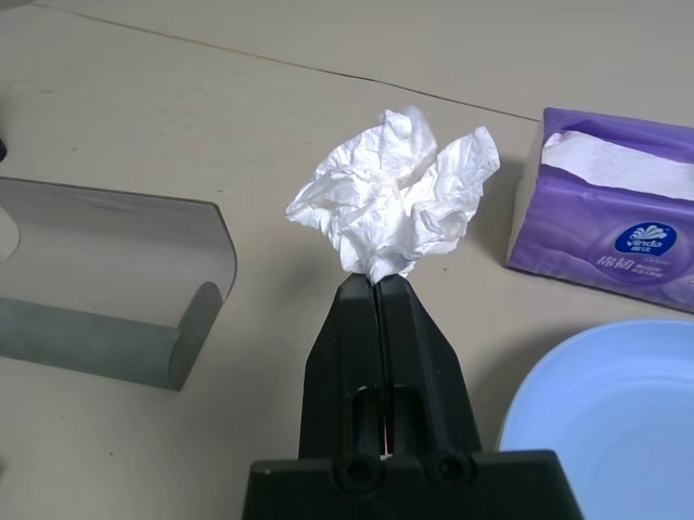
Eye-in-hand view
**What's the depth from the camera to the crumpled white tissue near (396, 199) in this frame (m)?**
0.119m

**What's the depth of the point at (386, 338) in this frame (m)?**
0.096m

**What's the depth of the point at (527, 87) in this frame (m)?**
0.505m

